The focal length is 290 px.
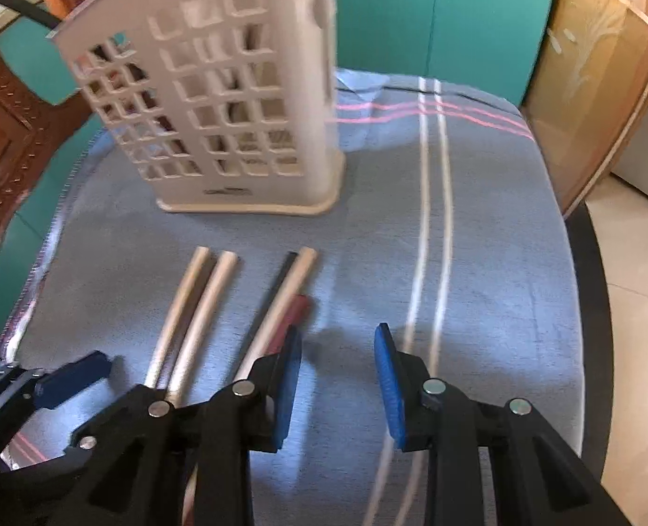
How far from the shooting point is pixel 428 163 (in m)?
0.168

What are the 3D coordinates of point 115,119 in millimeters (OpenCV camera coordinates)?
(-119, -80, 116)

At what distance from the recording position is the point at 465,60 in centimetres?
81.8

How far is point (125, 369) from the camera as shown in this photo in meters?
0.131

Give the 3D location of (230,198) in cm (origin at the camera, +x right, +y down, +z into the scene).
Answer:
(-5.8, -4.0, 17.1)

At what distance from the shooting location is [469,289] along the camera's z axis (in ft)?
0.428

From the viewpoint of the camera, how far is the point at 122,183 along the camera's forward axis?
0.200 meters

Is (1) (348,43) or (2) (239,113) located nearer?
(2) (239,113)

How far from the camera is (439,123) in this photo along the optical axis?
18.0cm

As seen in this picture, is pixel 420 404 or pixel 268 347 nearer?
pixel 420 404

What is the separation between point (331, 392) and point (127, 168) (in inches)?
9.62

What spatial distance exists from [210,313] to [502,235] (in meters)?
0.164

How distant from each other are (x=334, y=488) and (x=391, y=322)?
81mm

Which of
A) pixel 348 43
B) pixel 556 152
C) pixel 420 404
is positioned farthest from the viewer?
pixel 348 43

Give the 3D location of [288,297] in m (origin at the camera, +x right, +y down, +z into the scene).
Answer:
(-0.018, 0.017, 0.143)

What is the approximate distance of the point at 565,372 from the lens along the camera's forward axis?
9.6 centimetres

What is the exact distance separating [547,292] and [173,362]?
0.655 ft

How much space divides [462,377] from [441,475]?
0.075 meters

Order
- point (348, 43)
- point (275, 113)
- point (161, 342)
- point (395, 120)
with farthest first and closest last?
point (348, 43) → point (395, 120) → point (161, 342) → point (275, 113)

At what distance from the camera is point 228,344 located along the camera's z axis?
0.135 m

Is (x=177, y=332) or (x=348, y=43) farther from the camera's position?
(x=348, y=43)

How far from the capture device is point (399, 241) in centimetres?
15.0

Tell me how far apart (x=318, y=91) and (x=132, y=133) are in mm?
108
